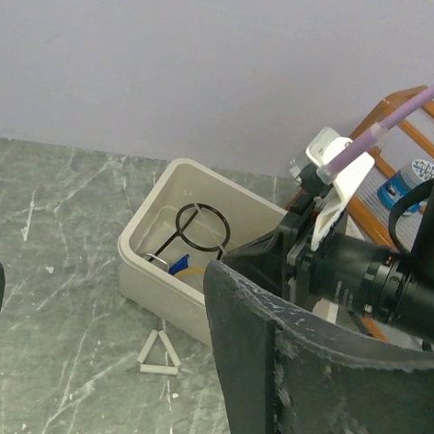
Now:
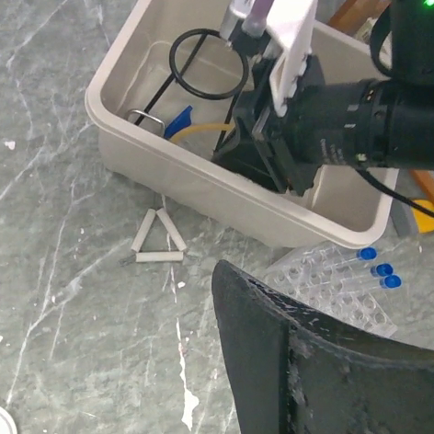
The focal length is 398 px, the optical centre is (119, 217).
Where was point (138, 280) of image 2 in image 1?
[140, 388]
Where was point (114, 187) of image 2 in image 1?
[126, 310]
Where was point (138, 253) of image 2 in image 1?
[142, 364]
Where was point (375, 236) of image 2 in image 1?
hidden
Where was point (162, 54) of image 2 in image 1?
[169, 215]
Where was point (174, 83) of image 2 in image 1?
[177, 236]
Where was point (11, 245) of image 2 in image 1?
[42, 347]
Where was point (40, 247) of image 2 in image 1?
[65, 352]
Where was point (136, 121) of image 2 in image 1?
[149, 260]
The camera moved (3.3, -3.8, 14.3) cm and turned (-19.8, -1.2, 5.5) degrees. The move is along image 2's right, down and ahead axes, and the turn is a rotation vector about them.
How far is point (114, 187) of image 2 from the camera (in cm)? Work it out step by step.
Same point in image 1: (126, 310)
Lens distortion: small
With the camera's turn undone = (126, 310) rotated by (19.8, 1.2, -5.5) degrees = (136, 169)
Shift in x = 136 - 114 = 22 px
Pixels from centre = 136 - 119 = 17 px
Depth = (focal length * move right - pixels from centre * move ahead) / shift = (398 * 3.3 - 17 * 14.3) / 22 = (1313.4 - 243.1) / 22 = 1070.3 / 22 = 48.6 cm
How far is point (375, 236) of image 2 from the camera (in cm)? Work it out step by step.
Same point in image 1: hidden, so can't triangulate
Depth by eye ≈ 34.2 cm
